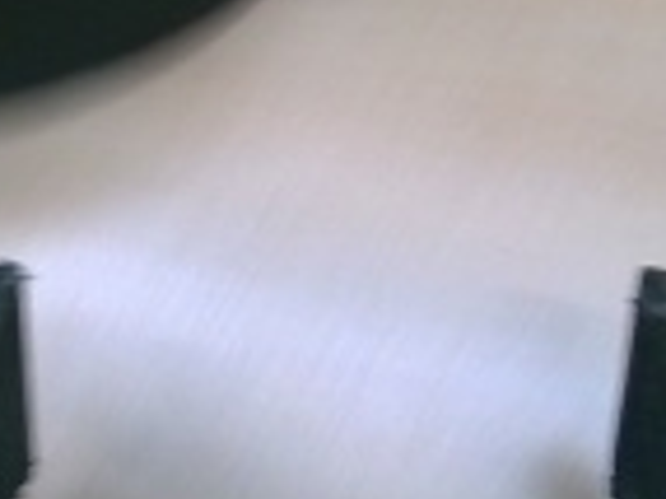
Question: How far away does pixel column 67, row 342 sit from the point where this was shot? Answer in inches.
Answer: The camera is 4.7 in from pixel column 67, row 342.

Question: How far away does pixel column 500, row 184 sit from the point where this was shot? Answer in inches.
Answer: The camera is 5.2 in from pixel column 500, row 184.

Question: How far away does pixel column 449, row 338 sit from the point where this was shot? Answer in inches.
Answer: The camera is 4.7 in from pixel column 449, row 338.

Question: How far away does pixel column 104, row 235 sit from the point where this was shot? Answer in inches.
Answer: The camera is 5.0 in from pixel column 104, row 235.

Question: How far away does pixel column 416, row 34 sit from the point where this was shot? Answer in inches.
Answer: The camera is 5.7 in from pixel column 416, row 34.

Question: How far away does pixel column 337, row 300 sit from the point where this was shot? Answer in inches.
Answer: The camera is 4.8 in from pixel column 337, row 300.

